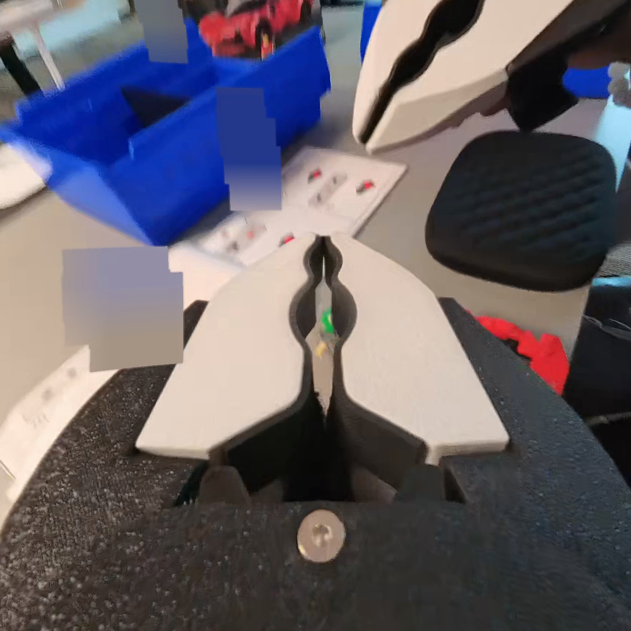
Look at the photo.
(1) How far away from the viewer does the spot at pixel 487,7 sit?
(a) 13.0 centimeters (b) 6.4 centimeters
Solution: a
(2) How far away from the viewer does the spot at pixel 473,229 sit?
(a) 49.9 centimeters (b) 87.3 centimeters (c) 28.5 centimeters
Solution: c
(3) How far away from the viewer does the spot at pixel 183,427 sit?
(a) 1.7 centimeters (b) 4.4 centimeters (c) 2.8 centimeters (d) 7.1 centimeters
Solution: d
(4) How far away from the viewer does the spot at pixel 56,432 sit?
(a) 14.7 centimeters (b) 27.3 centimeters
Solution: b
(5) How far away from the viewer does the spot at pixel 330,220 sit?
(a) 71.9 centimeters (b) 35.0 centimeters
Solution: b
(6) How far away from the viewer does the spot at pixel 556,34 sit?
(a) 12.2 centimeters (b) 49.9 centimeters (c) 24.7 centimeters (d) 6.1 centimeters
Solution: a
